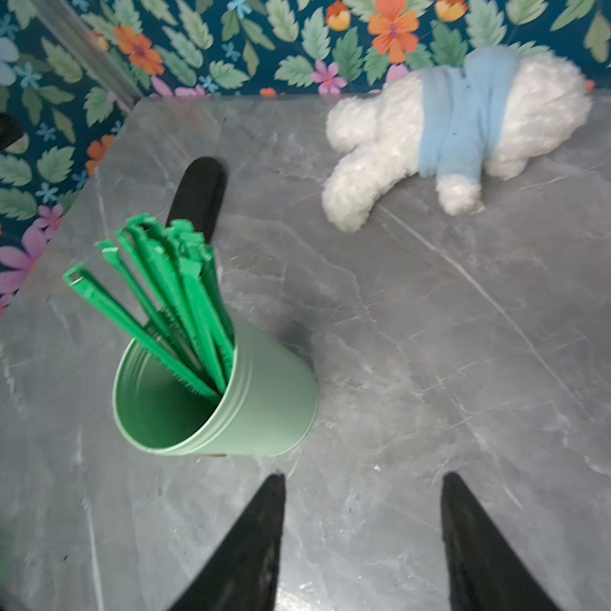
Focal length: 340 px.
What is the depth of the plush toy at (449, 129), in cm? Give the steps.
Physical span ≈ 14.6 cm
Edges: (428, 69), (477, 209)
Span in pixels = √((477 - 428)² + (209 - 69)²) = 148 px
Depth = focal length × physical span / span in pixels = 340 × 14.6 / 148 = 33.5 cm
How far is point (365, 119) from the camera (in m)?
0.43
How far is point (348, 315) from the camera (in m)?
0.40
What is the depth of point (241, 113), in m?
0.61
